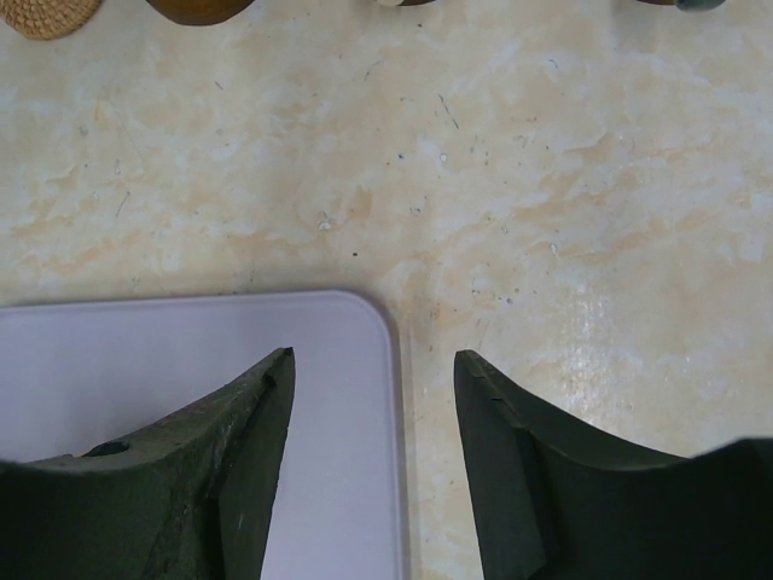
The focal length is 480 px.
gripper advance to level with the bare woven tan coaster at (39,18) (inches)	11.0
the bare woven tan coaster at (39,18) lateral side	left
